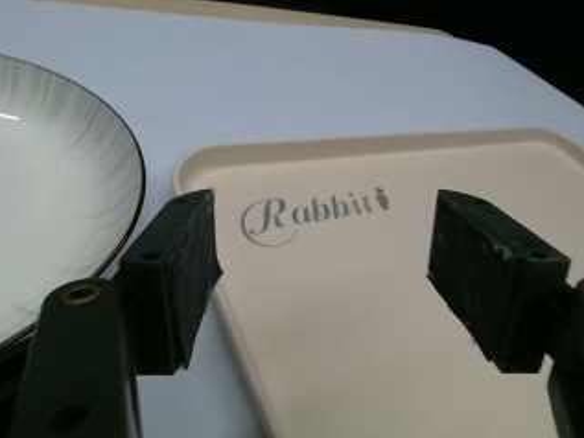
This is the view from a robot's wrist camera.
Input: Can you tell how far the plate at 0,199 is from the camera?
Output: 17.0 cm
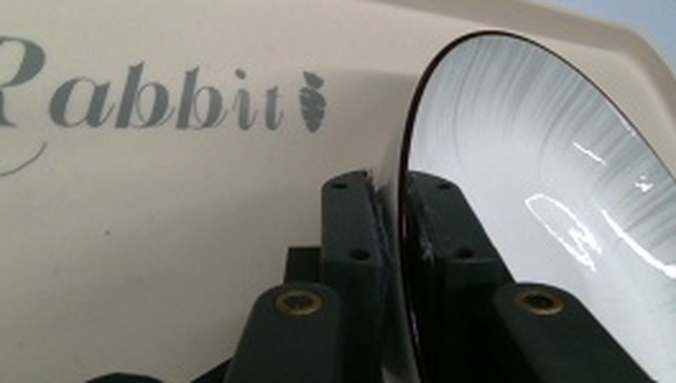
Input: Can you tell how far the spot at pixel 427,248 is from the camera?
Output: 8.6 cm
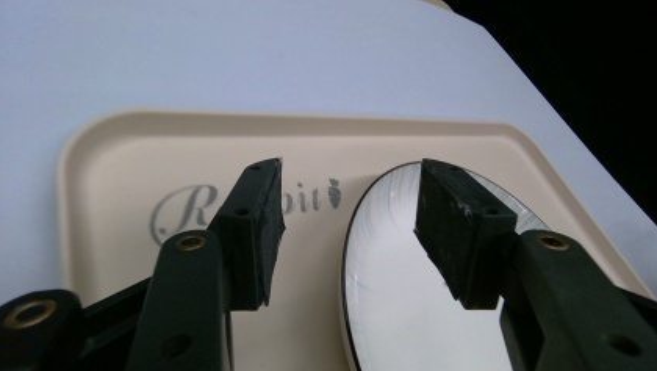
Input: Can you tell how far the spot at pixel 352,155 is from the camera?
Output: 21.7 cm
